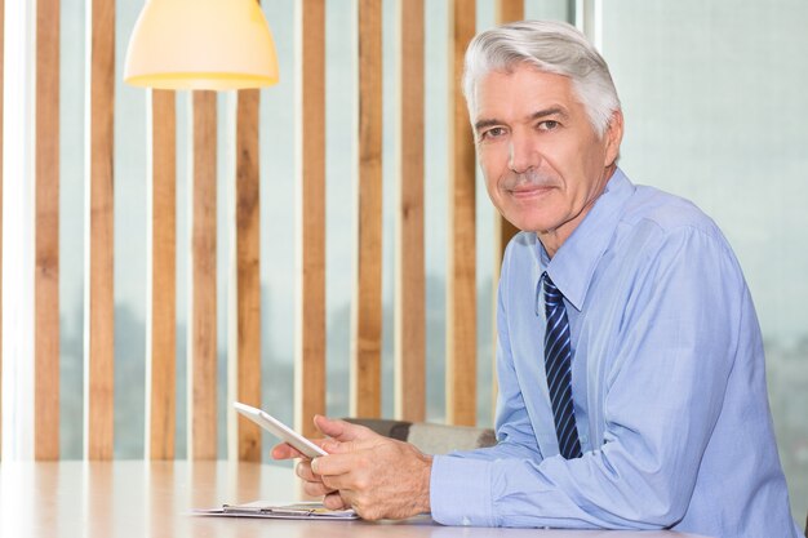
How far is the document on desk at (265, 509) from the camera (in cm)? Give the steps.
Edge pixels: (193, 511), (354, 511)
Actual size ≈ 17.7 cm
Size in the image = 354 - 193 = 161 px
Focal length ≈ 2150 px
Distance = focal length · actual size / size in the image = 2150 · 17.7 / 161 = 236.4 cm
